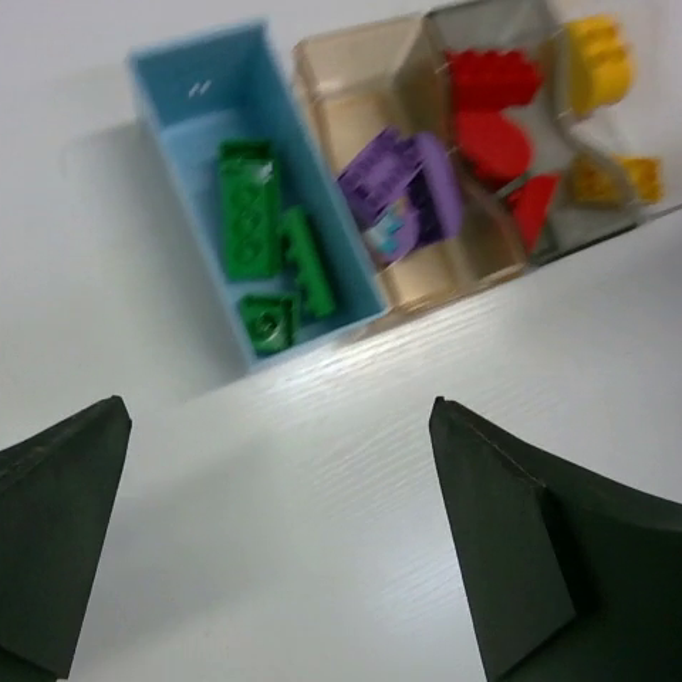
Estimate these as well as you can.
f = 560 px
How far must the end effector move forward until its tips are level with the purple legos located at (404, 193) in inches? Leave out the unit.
7.8
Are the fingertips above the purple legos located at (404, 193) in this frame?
no
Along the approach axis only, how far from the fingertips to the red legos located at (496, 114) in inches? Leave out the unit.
9.9
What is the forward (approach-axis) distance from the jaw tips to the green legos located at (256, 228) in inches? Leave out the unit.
7.0
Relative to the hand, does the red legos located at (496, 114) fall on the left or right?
right
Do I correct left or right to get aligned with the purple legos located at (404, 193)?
right
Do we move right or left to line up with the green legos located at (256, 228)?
left
